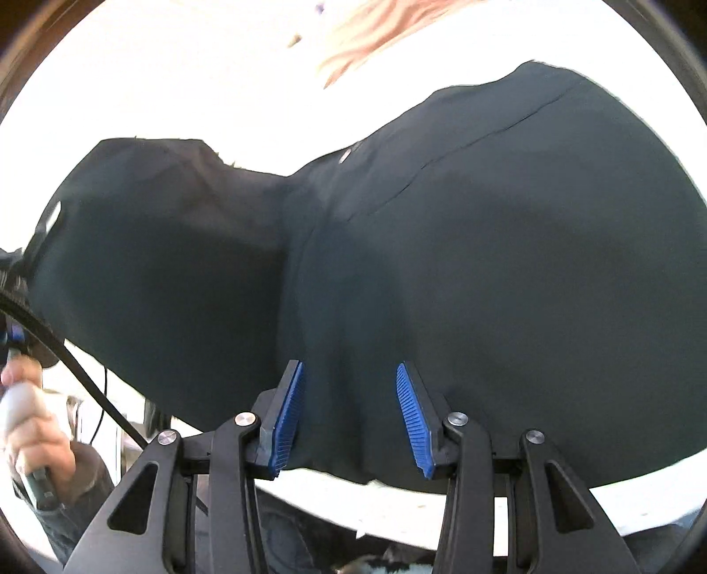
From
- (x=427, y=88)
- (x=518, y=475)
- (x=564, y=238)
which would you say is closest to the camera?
(x=518, y=475)

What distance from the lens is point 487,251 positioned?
0.16 meters

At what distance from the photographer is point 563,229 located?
12.9cm

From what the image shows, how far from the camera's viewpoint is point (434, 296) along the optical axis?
171 millimetres

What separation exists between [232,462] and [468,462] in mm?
66

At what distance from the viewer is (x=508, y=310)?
0.14 meters

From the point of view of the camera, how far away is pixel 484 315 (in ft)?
0.48

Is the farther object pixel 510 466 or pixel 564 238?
pixel 564 238

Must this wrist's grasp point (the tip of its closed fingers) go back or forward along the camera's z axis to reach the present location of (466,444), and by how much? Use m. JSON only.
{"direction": "back", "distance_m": 0.059}

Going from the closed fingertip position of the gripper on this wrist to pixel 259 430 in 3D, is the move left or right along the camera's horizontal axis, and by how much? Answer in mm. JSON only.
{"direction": "left", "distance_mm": 31}

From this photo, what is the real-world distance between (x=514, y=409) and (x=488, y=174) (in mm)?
153

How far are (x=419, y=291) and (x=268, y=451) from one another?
136 millimetres

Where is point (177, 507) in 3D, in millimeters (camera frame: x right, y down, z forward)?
(-47, 58, 49)

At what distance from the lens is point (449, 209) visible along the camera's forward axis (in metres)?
0.18

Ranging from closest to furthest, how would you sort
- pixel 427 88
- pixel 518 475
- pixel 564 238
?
pixel 518 475
pixel 564 238
pixel 427 88

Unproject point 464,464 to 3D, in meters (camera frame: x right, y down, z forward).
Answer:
(0.032, 0.047, 0.062)

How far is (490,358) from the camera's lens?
0.14 metres

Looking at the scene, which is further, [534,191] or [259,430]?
[534,191]

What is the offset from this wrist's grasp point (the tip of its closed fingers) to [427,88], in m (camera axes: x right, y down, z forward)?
(0.163, -0.462, 0.312)

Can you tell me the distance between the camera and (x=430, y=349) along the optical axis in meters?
0.17

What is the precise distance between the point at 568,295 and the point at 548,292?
0.01 m

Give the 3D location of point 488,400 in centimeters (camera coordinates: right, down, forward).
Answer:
(7.9, 5.9, 13.5)

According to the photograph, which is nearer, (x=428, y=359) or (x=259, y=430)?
(x=259, y=430)

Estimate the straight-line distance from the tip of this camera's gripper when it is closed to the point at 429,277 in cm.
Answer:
8.5

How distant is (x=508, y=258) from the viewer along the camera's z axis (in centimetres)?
14.7

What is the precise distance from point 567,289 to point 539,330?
0.03 m

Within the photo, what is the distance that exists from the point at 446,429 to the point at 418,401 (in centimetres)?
2.0
